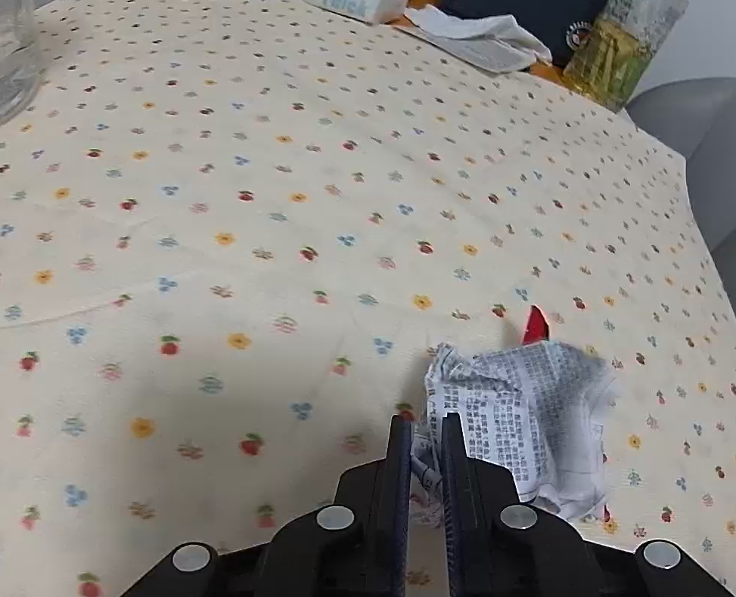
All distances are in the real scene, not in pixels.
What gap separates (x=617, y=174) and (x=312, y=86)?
0.875 ft

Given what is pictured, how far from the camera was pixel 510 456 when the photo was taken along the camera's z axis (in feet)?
0.463

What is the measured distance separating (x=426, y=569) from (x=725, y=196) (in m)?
0.683

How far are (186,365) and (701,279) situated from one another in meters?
0.356

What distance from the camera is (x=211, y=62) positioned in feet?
0.941

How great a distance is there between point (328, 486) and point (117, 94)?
0.842 ft

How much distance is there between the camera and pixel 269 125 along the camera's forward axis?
9.93 inches

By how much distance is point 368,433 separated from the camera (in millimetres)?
156

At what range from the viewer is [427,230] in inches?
9.05

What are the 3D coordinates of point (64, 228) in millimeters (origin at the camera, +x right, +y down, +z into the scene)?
(-135, -31, 173)

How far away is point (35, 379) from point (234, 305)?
83 millimetres

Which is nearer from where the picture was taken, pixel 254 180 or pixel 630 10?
pixel 254 180

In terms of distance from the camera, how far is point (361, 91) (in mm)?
308

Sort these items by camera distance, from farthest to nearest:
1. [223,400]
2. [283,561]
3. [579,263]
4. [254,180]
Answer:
[579,263] → [254,180] → [223,400] → [283,561]

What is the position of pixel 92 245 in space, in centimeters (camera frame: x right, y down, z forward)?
(-11.7, -2.3, 17.2)

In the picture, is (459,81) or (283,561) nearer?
(283,561)

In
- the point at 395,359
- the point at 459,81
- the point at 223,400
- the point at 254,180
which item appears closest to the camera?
the point at 223,400

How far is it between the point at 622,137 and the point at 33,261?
1.670 ft

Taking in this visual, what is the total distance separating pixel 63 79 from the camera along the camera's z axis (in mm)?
240

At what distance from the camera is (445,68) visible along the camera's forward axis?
382 millimetres

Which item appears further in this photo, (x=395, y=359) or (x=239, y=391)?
(x=395, y=359)

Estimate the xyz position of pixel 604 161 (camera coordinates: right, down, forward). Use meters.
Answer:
(0.204, -0.123, 0.359)

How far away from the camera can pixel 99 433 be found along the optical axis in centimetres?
12.9
